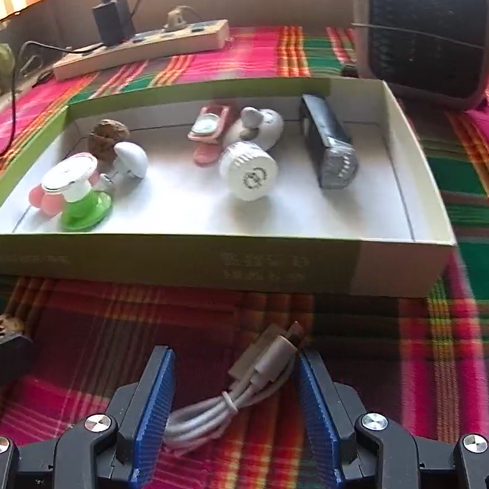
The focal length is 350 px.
- the round white gadget near (248, 170) est. width: 3 centimeters
- Euclidean distance the round white gadget near (248, 170) to the shallow green-edged box near (380, 209): 7 centimeters
- range to the round white gadget near (248, 170): 17 centimeters
